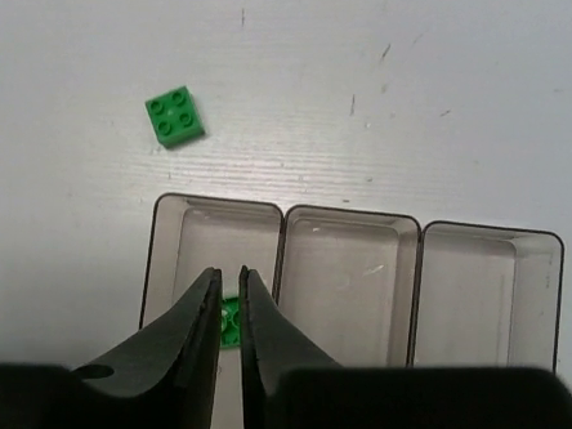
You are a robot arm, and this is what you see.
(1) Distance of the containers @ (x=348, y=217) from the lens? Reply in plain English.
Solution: The containers @ (x=348, y=217) has a depth from the camera of 35.3 cm.
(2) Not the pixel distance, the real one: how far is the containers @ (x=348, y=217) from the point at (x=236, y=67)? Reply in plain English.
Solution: The straight-line distance between the containers @ (x=348, y=217) and the point at (x=236, y=67) is 13.6 cm.
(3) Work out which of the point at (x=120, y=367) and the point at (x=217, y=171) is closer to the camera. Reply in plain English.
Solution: Looking at the point at (x=120, y=367) and the point at (x=217, y=171), what sits nearer the lens is the point at (x=120, y=367).
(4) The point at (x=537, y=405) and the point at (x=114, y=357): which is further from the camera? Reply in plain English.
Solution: Of the point at (x=537, y=405) and the point at (x=114, y=357), the one sitting further away is the point at (x=114, y=357).
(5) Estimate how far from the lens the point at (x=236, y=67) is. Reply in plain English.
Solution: In camera coordinates, the point at (x=236, y=67) has a depth of 36.9 cm.
